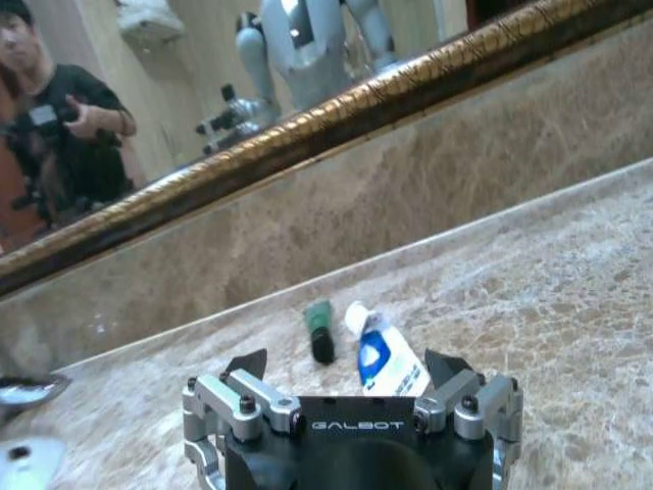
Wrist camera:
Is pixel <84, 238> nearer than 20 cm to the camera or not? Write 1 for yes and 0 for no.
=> 0
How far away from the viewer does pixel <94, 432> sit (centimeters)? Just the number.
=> 40
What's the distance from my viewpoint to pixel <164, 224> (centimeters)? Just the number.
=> 51
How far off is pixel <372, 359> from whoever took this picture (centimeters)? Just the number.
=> 31
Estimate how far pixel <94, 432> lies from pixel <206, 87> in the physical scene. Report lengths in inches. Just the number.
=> 109
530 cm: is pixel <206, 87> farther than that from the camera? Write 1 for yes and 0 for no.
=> 0
